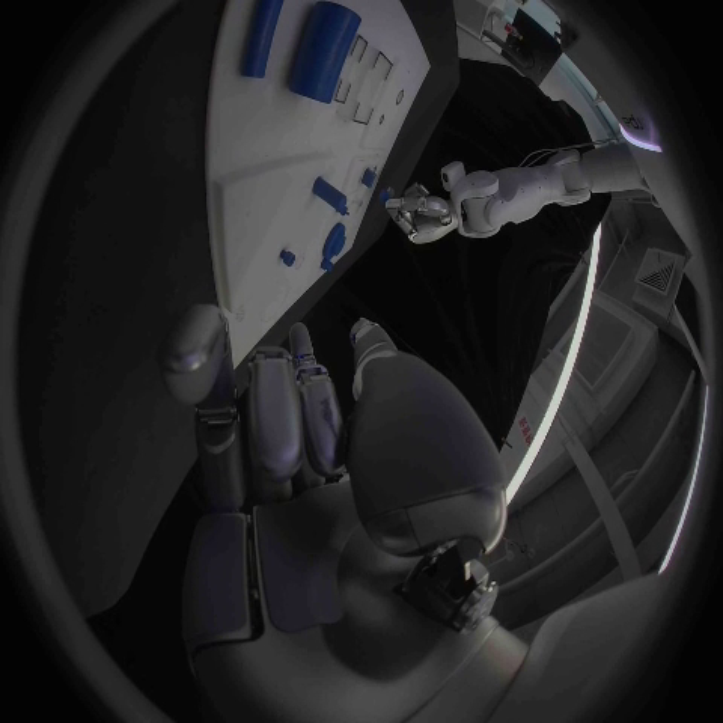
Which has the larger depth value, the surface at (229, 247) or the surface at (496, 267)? surface at (496, 267)
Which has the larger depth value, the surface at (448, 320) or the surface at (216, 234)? surface at (448, 320)
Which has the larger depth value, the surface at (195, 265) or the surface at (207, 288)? surface at (207, 288)
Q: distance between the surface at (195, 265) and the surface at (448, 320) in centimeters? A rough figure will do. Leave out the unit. 86
